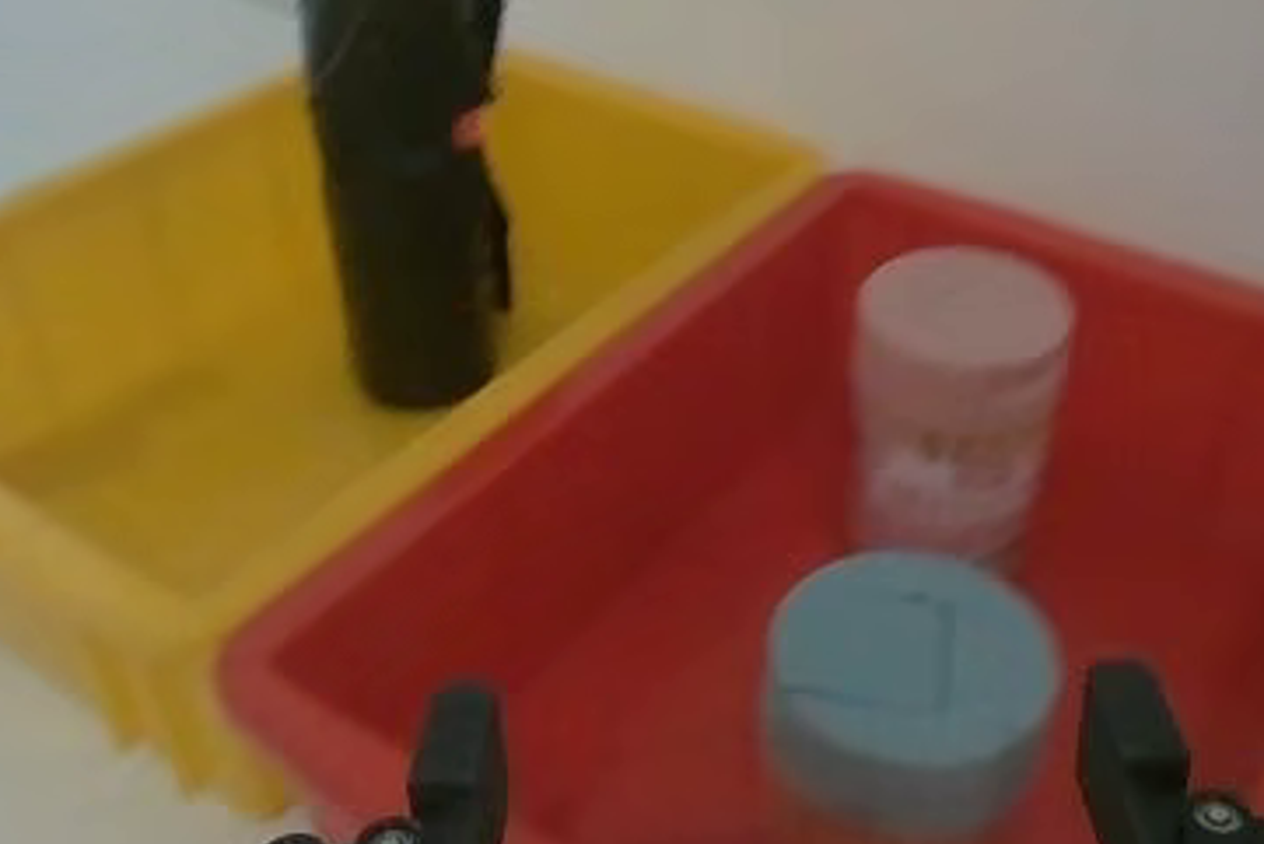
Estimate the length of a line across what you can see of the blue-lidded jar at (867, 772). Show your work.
Physical size ~ 4.3 cm
Opposite edges: (775, 772), (1034, 772)
Size in the image = 1034 - 775 = 259 px
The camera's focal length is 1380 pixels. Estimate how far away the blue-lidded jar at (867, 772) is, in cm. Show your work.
Depth = focal length * physical size / size in the image = 1380 * 4.3 / 259 = 22.9 cm
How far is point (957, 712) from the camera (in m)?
0.227
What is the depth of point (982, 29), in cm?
46.8
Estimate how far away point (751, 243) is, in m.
0.370
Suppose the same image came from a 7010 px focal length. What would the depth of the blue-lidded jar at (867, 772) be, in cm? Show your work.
Depth = focal length * physical size / size in the image = 7010 * 4.3 / 259 = 116.4 cm
